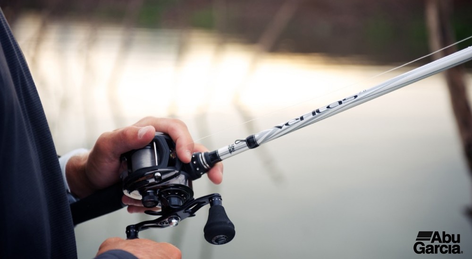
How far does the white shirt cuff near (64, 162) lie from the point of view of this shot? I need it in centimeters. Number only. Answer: 77.3
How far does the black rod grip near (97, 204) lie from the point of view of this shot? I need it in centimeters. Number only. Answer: 70.9
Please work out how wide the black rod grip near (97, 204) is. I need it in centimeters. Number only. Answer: 2.5
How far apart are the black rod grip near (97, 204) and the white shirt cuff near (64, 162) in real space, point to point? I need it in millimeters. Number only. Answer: 91
